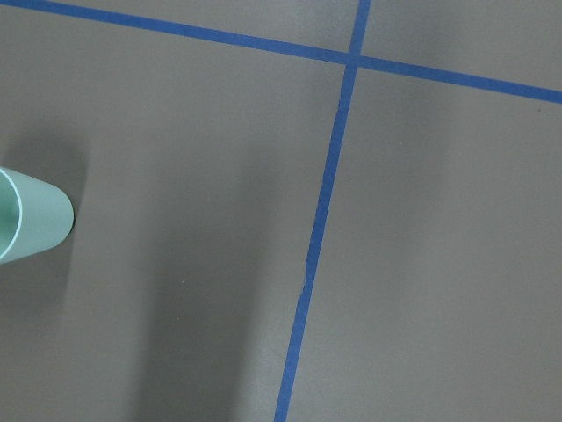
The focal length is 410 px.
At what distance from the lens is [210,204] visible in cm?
34.8

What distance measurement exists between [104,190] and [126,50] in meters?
0.12

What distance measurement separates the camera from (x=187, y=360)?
345 millimetres

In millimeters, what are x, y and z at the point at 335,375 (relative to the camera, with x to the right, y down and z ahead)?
(45, 139, 339)

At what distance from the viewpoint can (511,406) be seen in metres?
0.33

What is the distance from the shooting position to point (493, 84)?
33.9 centimetres

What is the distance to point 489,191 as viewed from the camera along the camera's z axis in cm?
33.7

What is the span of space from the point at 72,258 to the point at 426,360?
313mm

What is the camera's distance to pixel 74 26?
357 mm

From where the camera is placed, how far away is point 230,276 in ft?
1.13

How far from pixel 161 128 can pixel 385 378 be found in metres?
0.28

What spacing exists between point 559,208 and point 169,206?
327 mm

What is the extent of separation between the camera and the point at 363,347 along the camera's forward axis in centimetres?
33.8

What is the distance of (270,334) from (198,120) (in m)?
0.19

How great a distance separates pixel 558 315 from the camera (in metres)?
0.33

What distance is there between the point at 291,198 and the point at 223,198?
59 millimetres

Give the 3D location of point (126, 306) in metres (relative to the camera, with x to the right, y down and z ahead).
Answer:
(-0.133, 0.083, 0.348)

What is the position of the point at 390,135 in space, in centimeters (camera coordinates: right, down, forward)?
(9.2, -6.2, 34.2)
